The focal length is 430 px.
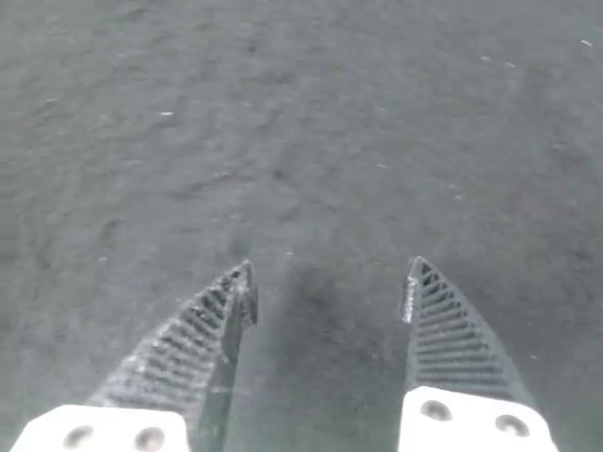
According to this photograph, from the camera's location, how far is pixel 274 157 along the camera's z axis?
16.4cm

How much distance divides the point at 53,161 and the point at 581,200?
202 mm

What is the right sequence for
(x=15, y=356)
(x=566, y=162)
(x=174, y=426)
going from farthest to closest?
1. (x=566, y=162)
2. (x=15, y=356)
3. (x=174, y=426)

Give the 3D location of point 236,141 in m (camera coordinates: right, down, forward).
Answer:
(-0.023, -0.030, 0.165)

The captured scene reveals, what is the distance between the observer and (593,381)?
152 mm

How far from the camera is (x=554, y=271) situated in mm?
160

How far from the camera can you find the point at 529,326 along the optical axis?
155 mm

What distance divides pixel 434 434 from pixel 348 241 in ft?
0.298

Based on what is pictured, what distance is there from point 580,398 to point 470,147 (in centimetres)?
9.9

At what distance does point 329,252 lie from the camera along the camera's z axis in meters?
0.156

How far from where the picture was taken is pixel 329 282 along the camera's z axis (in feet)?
0.505

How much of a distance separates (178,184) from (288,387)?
83 mm

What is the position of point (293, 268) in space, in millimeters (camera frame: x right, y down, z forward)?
(-1, 18, 154)

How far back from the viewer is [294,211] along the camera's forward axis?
0.159m

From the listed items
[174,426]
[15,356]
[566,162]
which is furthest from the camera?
[566,162]

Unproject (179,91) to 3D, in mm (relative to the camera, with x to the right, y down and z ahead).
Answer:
(-46, -50, 168)

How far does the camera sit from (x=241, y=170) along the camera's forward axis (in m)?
0.162

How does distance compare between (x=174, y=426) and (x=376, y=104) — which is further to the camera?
(x=376, y=104)

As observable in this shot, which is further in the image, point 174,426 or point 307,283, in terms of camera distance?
point 307,283

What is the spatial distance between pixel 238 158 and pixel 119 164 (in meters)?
0.044

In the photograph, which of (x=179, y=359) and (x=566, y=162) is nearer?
(x=179, y=359)

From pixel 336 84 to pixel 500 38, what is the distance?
0.244 ft

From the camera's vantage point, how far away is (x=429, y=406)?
0.077 meters
